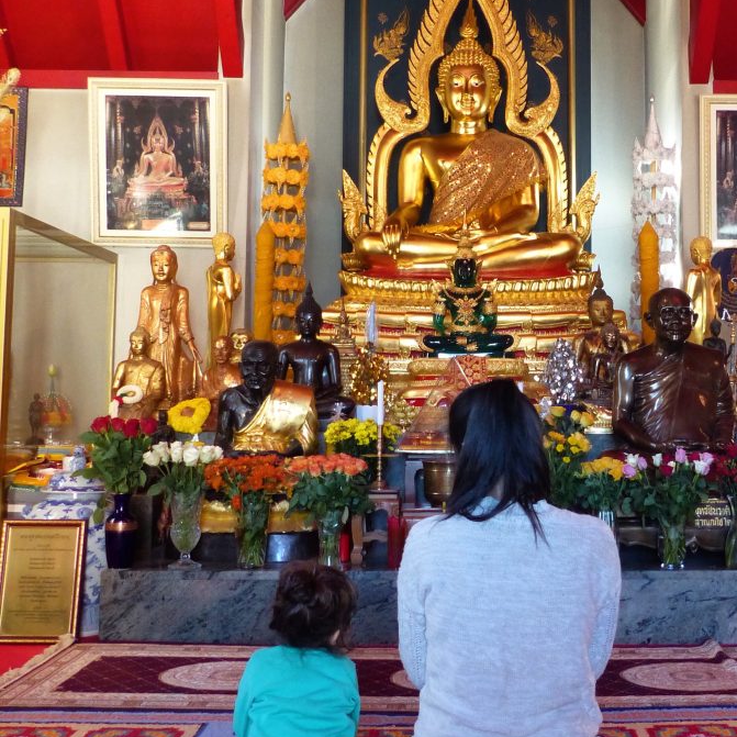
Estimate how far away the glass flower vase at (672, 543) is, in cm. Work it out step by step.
Endpoints: (672, 523), (672, 569)
Actual size ≈ 17.7 cm
Size in pixels = 569 - 523 = 46 px
Focal length ≈ 980 px
Distance from the camera = focal length × actual size / size in pixels = 980 × 17.7 / 46 = 377.1 cm
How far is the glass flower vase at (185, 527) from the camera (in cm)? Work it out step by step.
Endpoints: (186, 492), (185, 565)
Actual size ≈ 28.3 cm
Size in pixels = √((186 - 185)² + (565 - 492)²) = 73 px
Distance from the camera = focal length × actual size / size in pixels = 980 × 28.3 / 73 = 379.9 cm
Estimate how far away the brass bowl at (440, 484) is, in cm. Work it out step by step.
Endpoints: (438, 459), (438, 508)
Actual size ≈ 20.6 cm
Size in pixels = 508 - 459 = 49 px
Distance from the camera = focal length × actual size / size in pixels = 980 × 20.6 / 49 = 412.0 cm
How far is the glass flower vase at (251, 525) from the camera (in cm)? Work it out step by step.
Endpoints: (256, 491), (247, 569)
Actual size ≈ 30.0 cm
Size in pixels = √((256 - 247)² + (569 - 491)²) = 79 px
Distance from the camera = focal length × actual size / size in pixels = 980 × 30.0 / 79 = 372.2 cm
